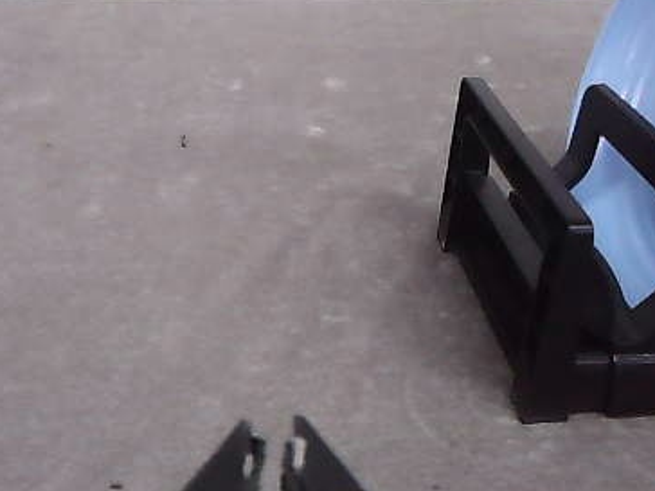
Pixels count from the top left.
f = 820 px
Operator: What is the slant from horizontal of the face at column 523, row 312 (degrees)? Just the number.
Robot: 89
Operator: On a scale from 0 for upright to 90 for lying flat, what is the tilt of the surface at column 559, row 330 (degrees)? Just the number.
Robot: 5
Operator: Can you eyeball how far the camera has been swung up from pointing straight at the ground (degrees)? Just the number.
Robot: 57
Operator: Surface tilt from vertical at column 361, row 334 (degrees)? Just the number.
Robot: 90
